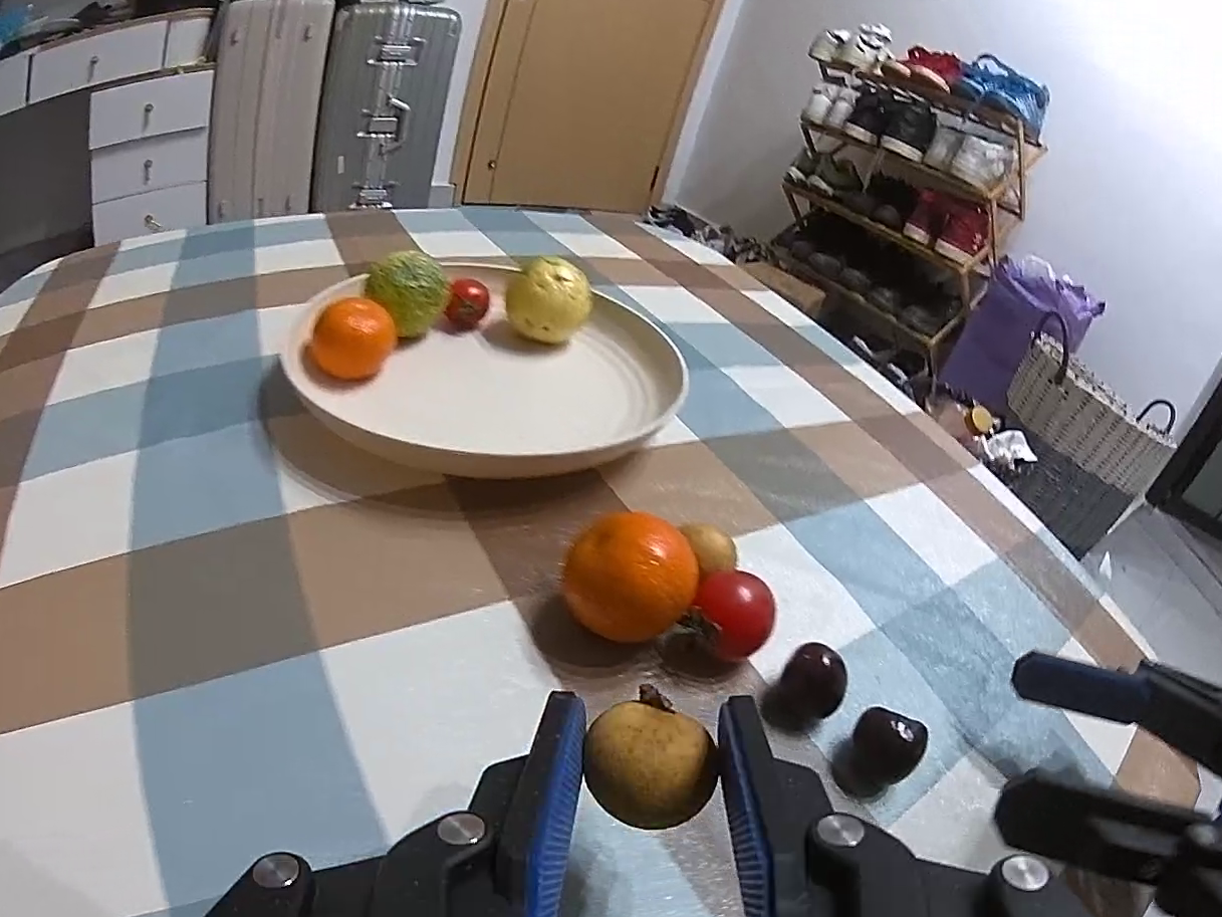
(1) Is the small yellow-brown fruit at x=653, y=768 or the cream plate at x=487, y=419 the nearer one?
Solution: The small yellow-brown fruit
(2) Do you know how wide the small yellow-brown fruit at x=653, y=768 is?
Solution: 1.1 inches
